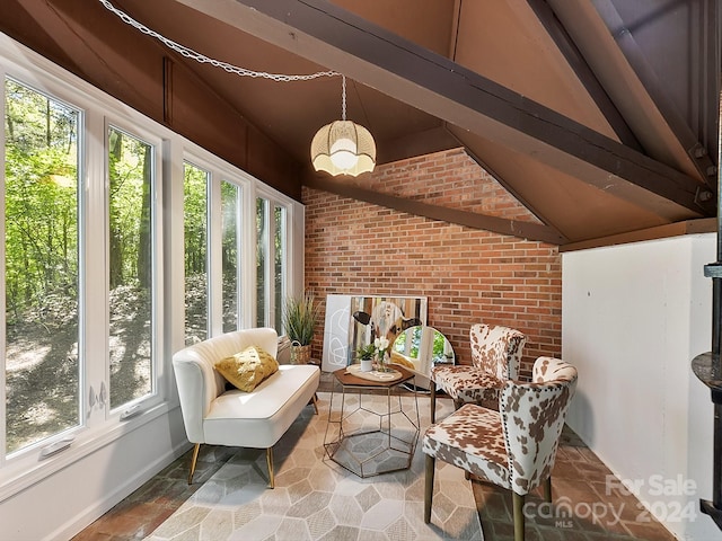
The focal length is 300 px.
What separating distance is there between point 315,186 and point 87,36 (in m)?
2.77

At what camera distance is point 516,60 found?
1685 millimetres

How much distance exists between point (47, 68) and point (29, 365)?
1.46 m

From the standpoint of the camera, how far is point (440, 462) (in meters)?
2.21

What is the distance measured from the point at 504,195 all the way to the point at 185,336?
3.38 meters

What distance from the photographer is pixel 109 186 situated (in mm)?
1850

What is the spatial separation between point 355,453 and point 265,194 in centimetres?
279

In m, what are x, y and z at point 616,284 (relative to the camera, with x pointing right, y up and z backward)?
(1.76, -0.10, -2.08)

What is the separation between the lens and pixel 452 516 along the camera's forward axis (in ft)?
5.49

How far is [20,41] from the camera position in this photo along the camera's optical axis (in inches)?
55.3

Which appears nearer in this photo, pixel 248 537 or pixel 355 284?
pixel 248 537

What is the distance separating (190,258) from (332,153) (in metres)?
1.46

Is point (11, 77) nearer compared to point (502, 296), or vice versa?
point (11, 77)

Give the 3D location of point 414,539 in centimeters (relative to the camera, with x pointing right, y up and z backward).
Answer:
(27, -136, -153)

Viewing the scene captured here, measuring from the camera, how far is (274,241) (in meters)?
3.77

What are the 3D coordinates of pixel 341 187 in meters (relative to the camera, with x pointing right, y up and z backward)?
(-0.27, 1.13, -4.12)

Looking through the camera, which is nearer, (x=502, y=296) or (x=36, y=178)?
(x=36, y=178)

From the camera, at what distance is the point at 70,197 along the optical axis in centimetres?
165

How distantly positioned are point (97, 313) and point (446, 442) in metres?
2.09

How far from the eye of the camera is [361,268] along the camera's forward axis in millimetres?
4027

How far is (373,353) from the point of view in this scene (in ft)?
8.25

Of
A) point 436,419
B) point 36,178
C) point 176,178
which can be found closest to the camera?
point 36,178

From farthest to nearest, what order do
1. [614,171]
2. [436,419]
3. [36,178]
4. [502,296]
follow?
[502,296] > [436,419] > [36,178] > [614,171]
